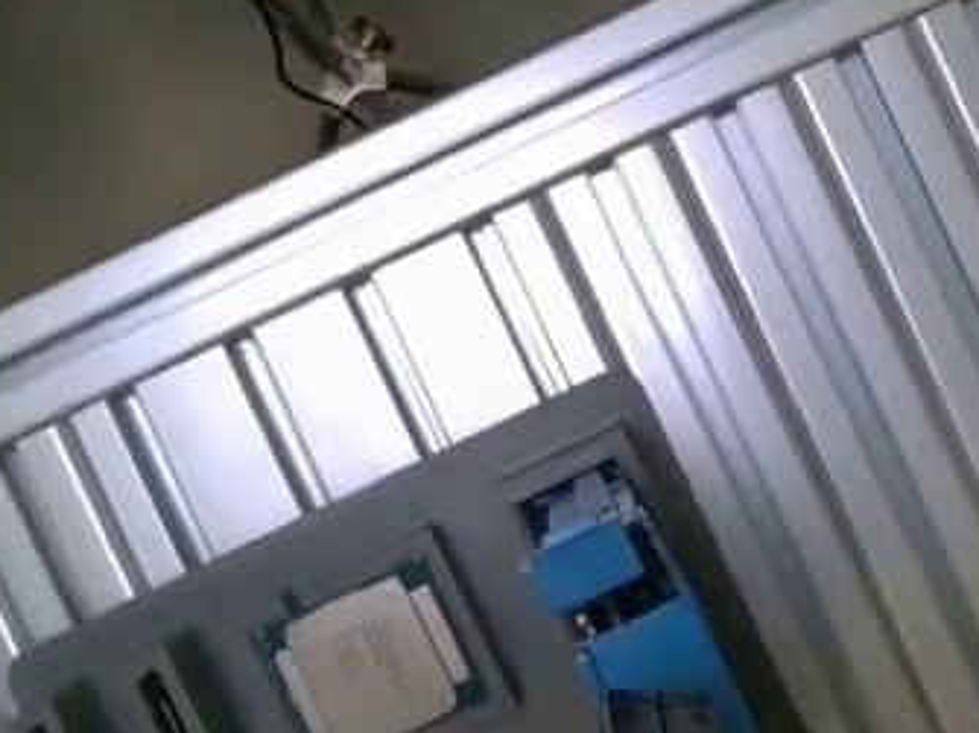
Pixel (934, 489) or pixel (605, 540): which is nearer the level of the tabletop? pixel (934, 489)
